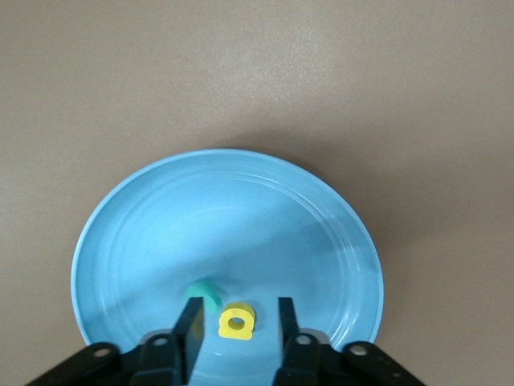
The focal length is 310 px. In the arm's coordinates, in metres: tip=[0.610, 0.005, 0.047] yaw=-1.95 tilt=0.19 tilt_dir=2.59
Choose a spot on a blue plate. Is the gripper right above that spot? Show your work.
Blue plate: pixel (239, 221)
Where the gripper would land: (246, 268)
Offset right in the picture ≈ -0.004 m
Offset up in the picture ≈ 0.034 m
Picture right, in the arm's axes = (cos(yaw), sin(yaw)) = (cos(-1.95), sin(-1.95)) = (-0.370, -0.929)
Picture up, in the arm's axes = (-sin(yaw), cos(yaw)) = (0.929, -0.370)
Move = offset right · picture right + offset up · picture up = -0.004 · (-0.370, -0.929) + 0.034 · (0.929, -0.370) = (0.033, -0.009) m
New position = tip + move = (0.610, 0.005) + (0.033, -0.009) = (0.643, -0.004) m
Distance to move = √(0.033² + (-0.009)²) = 0.034 m
Lined up (within 0.02 m)? 0.034 ≥ 0.02, so no
